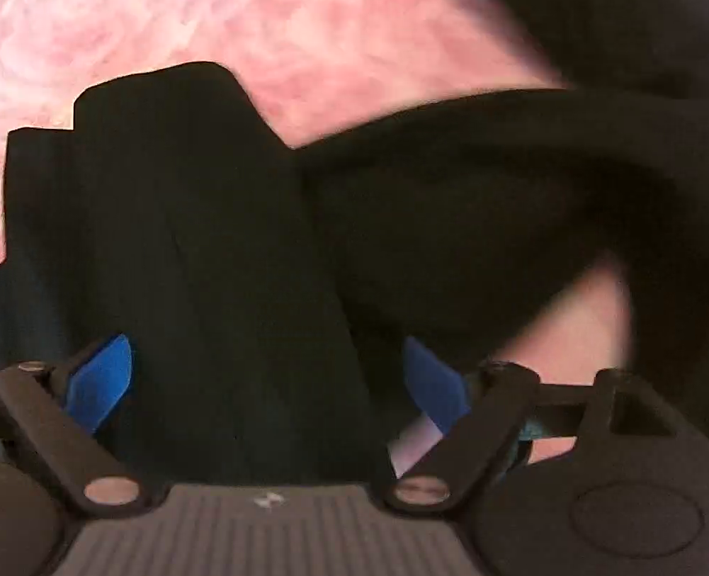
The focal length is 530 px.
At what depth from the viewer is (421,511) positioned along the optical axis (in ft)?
0.201

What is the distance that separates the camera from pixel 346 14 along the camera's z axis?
0.208 meters

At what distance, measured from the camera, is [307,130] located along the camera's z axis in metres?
0.199

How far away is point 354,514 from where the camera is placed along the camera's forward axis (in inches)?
2.39

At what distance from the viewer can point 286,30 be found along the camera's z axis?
0.672ft
